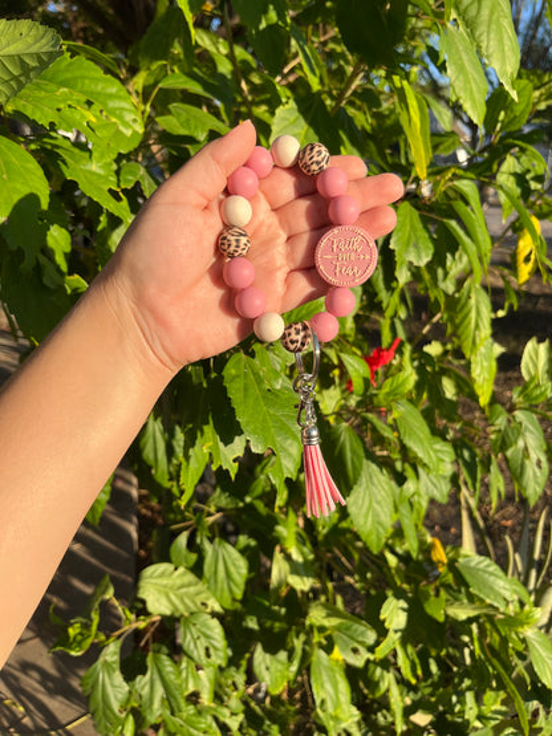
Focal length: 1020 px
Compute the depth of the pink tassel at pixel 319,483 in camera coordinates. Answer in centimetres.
around 49.4 centimetres
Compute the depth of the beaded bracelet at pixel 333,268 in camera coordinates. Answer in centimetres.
around 49.8 centimetres
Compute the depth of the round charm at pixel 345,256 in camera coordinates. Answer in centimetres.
around 49.4 centimetres
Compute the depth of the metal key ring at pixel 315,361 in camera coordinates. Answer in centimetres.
around 49.8 centimetres
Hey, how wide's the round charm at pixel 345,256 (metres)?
around 0.030 metres
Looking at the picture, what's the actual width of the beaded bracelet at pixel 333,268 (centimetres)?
around 7.0 centimetres
